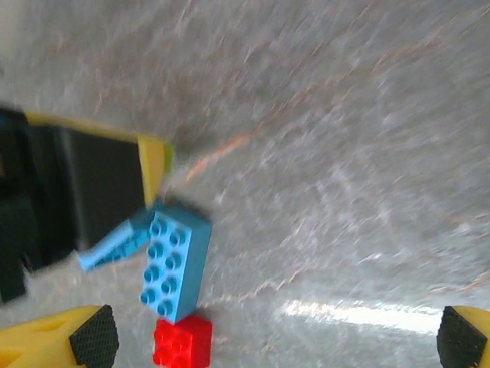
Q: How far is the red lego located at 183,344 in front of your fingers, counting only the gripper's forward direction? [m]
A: The fingertips would draw level with the red lego located at 183,344 after a forward move of 0.103 metres.
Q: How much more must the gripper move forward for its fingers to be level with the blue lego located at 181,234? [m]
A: Moving straight along its axis, the tool tip reaches the level of the blue lego located at 181,234 after 0.125 metres.
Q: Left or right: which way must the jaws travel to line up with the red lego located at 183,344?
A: To reach the red lego located at 183,344, the hand has to go left.
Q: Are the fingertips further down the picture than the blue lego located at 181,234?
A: Yes.
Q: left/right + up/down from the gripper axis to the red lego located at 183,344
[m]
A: The in-plane displacement from the gripper axis to the red lego located at 183,344 amounts to 0.057 metres left and 0.126 metres down.
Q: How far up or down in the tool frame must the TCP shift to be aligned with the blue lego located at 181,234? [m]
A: The up/down move of the end effector in its own frame that lines it up with the blue lego located at 181,234 is 0.060 metres down.
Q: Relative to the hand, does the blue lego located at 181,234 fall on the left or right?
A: With the gripper as reference, the blue lego located at 181,234 sits to the left.
